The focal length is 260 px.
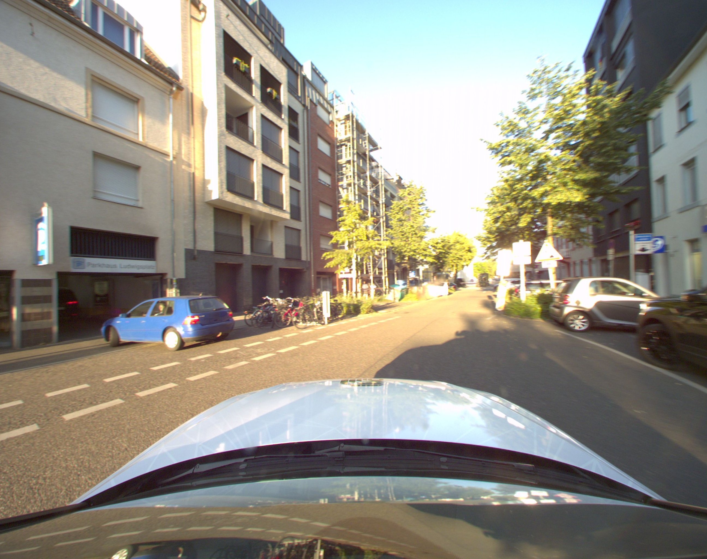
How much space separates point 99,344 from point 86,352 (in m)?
1.28

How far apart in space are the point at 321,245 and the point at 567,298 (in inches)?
680

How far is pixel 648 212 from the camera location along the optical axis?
14095mm

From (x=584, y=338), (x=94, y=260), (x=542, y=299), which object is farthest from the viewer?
(x=542, y=299)

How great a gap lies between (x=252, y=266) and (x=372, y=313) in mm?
7745

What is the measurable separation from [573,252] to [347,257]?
27064 mm

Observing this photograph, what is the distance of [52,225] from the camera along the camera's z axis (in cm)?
763

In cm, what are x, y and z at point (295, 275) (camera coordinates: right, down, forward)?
(-484, -17, 2034)

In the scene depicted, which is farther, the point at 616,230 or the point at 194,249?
the point at 616,230

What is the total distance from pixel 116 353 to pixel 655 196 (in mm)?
23926

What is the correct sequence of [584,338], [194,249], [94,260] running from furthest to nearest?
[194,249] → [94,260] → [584,338]

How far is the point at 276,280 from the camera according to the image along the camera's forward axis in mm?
17035

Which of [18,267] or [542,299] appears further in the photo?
[542,299]

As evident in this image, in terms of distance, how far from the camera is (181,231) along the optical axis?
11.9 metres

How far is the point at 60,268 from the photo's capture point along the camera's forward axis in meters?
8.53

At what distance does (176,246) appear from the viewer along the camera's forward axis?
11733mm

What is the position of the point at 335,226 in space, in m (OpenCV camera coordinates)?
(-2.09, -4.52, 23.61)

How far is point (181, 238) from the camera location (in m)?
11.9

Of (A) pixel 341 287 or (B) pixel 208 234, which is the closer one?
(B) pixel 208 234

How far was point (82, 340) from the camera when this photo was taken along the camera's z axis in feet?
29.2

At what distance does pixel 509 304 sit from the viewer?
11.7 m

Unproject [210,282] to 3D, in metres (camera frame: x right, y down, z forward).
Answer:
(-7.29, 0.22, 13.07)

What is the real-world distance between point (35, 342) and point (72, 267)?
243cm
